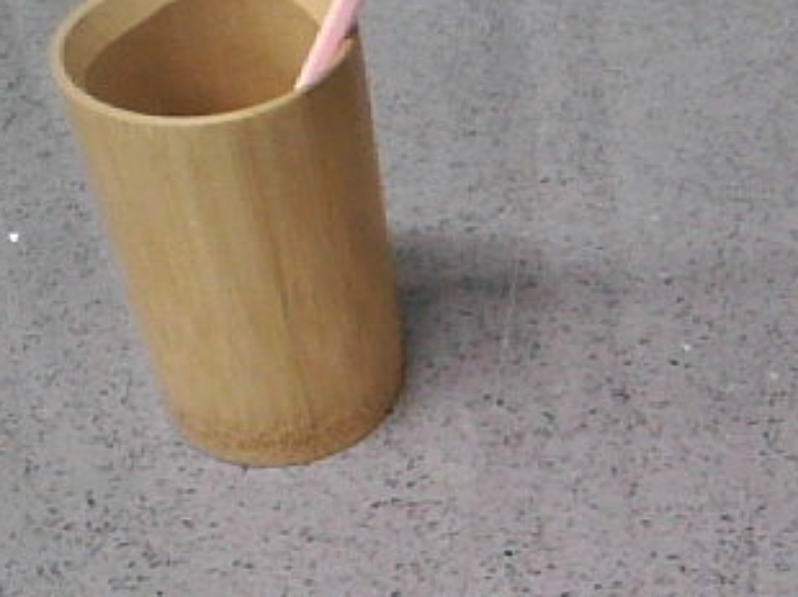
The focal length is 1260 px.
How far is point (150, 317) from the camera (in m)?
0.36
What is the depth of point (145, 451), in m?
0.40
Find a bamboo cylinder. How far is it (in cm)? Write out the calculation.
Location: (238, 189)
Opposite edges: (116, 253), (378, 167)
Size in pixels = sqrt((378 - 116)^2 + (253 - 167)^2) = 276 px
Physical size: about 7.4 cm
Depth = focal length * physical size / size in pixels = 1260 * 7.4 / 276 = 33.8 cm
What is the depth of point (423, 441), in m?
0.40
